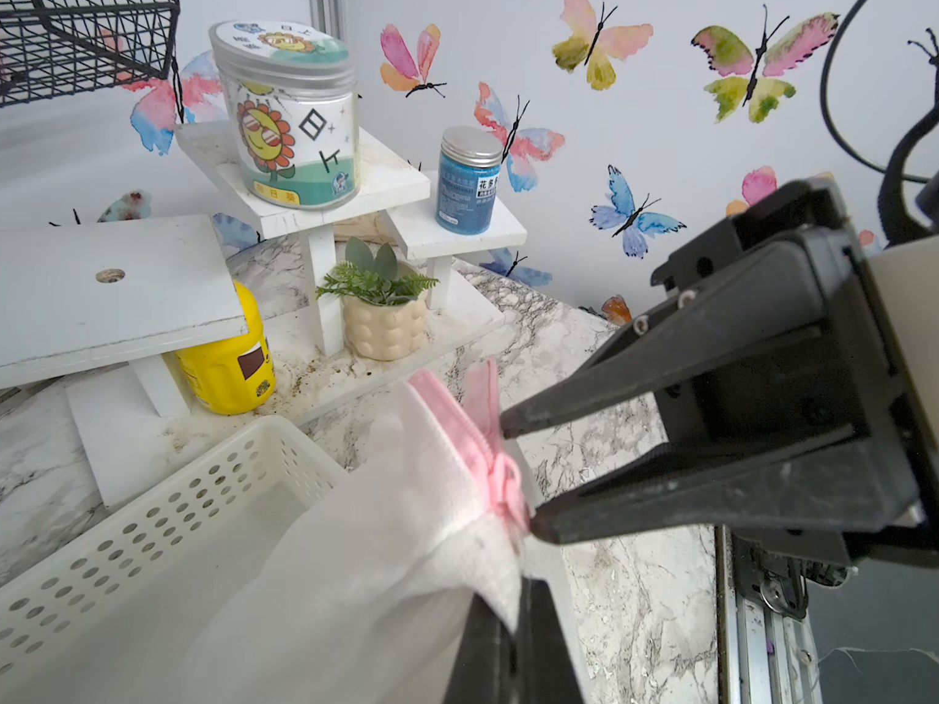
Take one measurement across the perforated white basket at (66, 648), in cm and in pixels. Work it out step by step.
Actual span ≈ 11.0 cm
Opposite edges: (85, 533), (174, 666)
Span in pixels = √((174 - 85)² + (666 - 533)²) = 160 px
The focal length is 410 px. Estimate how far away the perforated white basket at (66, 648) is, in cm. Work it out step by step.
Depth = focal length · actual span / span in pixels = 410 · 11.0 / 160 = 28.2 cm
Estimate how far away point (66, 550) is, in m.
0.26
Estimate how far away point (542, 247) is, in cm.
72.2
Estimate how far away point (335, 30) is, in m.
0.60
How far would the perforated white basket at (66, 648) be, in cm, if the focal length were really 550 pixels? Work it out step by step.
Depth = focal length · actual span / span in pixels = 550 · 11.0 / 160 = 37.8 cm
